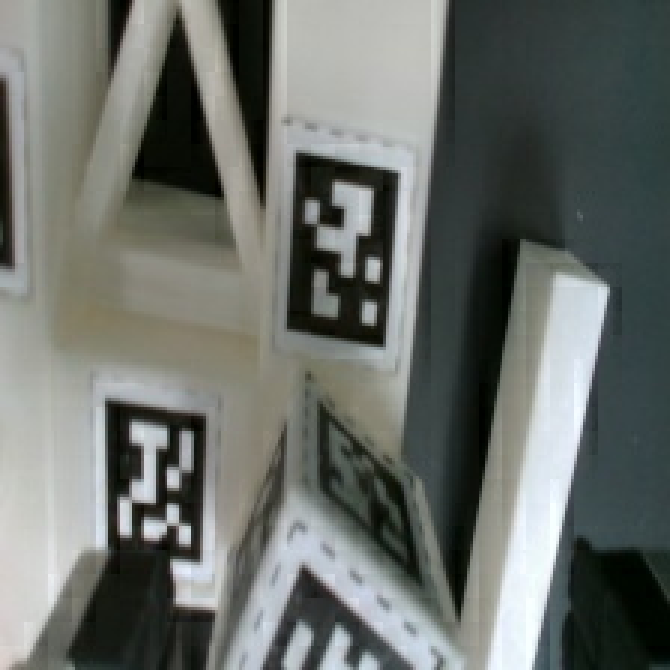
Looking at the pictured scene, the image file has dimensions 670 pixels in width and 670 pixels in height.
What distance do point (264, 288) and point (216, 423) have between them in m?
0.019

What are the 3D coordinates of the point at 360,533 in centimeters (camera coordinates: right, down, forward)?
(0.3, 1.8, 7.3)

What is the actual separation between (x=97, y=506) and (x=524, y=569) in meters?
0.163

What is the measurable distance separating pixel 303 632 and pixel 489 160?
0.153m

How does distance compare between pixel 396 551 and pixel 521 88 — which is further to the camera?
pixel 521 88

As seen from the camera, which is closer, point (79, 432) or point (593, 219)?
point (79, 432)

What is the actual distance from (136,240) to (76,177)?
13 millimetres

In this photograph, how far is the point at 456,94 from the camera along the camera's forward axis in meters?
0.187

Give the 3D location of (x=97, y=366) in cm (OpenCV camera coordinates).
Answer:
(-4.8, 0.4, 9.3)

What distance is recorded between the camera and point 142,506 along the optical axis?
0.324ft

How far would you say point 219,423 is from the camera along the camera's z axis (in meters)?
0.097

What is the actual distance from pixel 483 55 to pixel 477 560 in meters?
0.127

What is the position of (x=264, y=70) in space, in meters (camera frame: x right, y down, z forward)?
(-0.029, -0.056, 0.180)

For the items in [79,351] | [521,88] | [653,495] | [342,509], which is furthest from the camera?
[653,495]

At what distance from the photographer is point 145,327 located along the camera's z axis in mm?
99

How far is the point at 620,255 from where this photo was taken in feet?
0.671

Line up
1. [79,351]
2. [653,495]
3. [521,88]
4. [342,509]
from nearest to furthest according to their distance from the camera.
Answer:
[342,509], [79,351], [521,88], [653,495]

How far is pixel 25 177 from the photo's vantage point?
8.6cm

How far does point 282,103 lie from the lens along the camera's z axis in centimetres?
8.7

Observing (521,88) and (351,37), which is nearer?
(351,37)

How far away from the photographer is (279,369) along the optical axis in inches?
3.77

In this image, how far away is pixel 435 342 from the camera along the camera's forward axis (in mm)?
205

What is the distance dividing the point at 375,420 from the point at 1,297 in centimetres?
7.3
